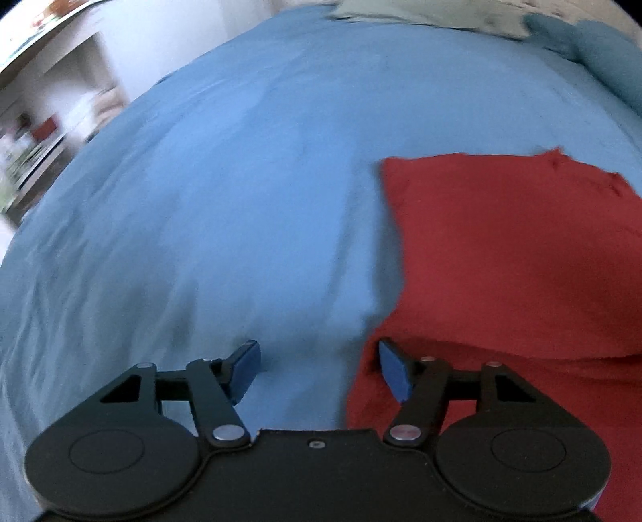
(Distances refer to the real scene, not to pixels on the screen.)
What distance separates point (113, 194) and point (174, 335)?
0.669 feet

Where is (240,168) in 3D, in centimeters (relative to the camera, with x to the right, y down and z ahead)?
(-6.8, -9.5, 23.9)

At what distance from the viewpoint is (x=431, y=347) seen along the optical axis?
139 mm

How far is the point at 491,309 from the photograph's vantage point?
14.3cm

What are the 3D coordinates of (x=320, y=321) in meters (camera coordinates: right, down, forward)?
(0.001, 0.022, 0.156)

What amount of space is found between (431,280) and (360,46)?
0.52 meters

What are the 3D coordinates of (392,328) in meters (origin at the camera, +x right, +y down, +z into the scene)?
(0.038, 0.025, 0.148)

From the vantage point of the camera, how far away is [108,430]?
5.1cm

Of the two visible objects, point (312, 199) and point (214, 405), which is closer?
point (214, 405)

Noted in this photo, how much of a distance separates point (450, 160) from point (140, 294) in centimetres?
25.8

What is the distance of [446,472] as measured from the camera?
45 mm

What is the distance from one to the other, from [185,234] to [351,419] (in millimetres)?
170

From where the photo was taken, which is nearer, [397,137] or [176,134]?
[397,137]

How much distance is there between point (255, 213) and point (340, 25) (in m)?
0.74

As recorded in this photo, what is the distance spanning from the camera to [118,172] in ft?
0.92

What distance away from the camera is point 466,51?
42.1 centimetres

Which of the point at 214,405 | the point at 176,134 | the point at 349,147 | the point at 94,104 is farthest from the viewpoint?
the point at 94,104

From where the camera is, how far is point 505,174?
200mm

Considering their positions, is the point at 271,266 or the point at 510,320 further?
the point at 271,266

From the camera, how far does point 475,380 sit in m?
0.09

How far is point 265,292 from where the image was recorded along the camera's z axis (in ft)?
0.56

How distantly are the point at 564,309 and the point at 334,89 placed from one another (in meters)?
0.34

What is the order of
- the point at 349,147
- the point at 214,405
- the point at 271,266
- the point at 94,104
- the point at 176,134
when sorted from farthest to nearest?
the point at 94,104, the point at 176,134, the point at 349,147, the point at 271,266, the point at 214,405
